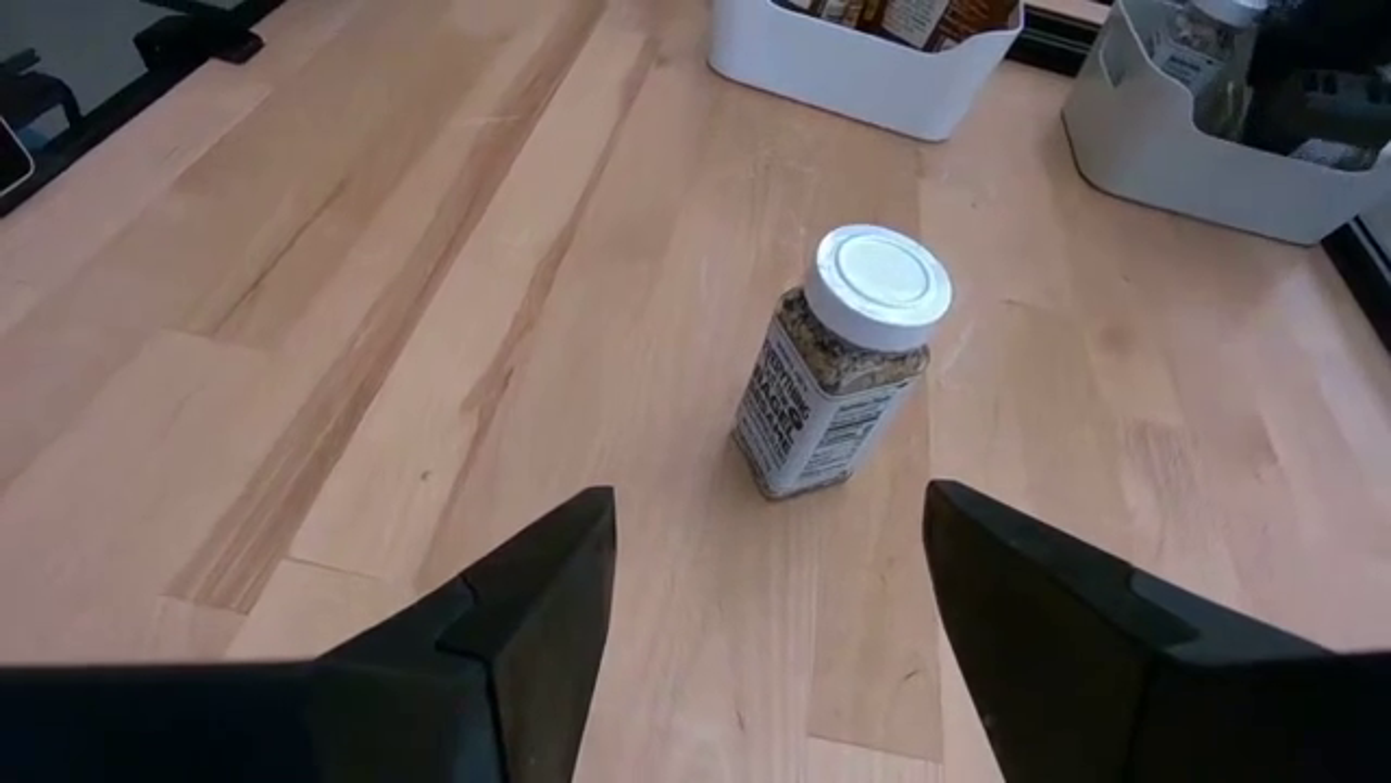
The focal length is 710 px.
The real width of the white-capped jar near (842, 357) is roughly 5.2 centimetres.
From the viewpoint of this photo, the white-capped jar near (842, 357) is 22.3 centimetres away.
